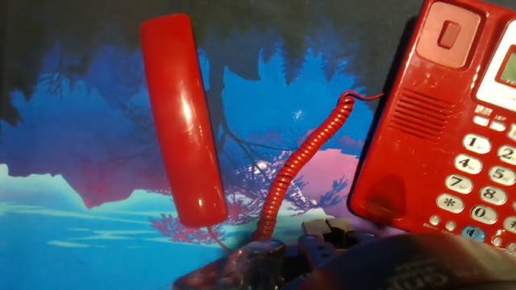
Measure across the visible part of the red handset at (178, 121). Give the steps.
Actual span ≈ 4.8 cm
Opposite edges: (154, 127), (208, 116)
Span in pixels = √((208 − 154)² + (127 − 116)²) = 55 px
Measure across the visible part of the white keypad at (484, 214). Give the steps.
Actual span ≈ 2.2 cm
Opposite edges: (472, 210), (496, 218)
Span in pixels = √((496 − 472)² + (218 − 210)²) = 25 px
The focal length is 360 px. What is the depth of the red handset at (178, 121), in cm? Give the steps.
Distance from the camera = focal length × actual span / span in pixels = 360 × 4.8 / 55 = 31.4 cm
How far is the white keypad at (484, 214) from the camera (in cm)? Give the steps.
Distance from the camera = focal length × actual span / span in pixels = 360 × 2.2 / 25 = 31.7 cm
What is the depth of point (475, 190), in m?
0.314
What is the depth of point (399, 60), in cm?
35.4
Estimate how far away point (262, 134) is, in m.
0.356
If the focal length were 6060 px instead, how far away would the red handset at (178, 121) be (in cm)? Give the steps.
Distance from the camera = focal length × actual span / span in pixels = 6060 × 4.8 / 55 = 528.9 cm
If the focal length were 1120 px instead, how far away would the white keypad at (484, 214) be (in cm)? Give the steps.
Distance from the camera = focal length × actual span / span in pixels = 1120 × 2.2 / 25 = 98.6 cm
